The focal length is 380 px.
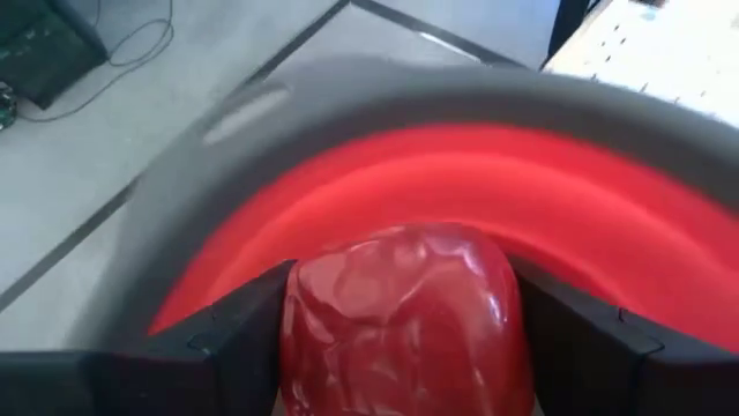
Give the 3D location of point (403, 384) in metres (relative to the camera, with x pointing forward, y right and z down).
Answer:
(0.074, 0.006, 0.034)

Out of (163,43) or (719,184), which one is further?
(163,43)

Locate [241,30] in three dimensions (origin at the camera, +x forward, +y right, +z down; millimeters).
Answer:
(1956, -685, -953)

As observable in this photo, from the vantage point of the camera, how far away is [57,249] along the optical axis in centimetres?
156.8

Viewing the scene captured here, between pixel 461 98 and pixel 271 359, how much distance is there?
0.09 meters

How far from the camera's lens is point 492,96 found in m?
0.11

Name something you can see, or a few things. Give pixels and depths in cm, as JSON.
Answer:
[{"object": "bowl", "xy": [554, 208], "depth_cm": 11.3}, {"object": "red fruit", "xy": [404, 312], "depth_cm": 7.6}]

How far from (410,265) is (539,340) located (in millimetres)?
35

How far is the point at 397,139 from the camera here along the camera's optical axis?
0.12 meters

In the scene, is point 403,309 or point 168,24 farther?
point 168,24

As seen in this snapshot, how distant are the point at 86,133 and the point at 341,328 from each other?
232.9 centimetres

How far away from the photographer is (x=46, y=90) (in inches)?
79.98

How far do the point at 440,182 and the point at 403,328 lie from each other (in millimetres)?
60

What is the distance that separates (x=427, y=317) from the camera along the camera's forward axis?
7.6cm

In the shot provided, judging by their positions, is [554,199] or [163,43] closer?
[554,199]

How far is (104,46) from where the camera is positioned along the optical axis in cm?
216.4

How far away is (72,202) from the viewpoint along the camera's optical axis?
167.1 cm

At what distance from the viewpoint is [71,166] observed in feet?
5.84
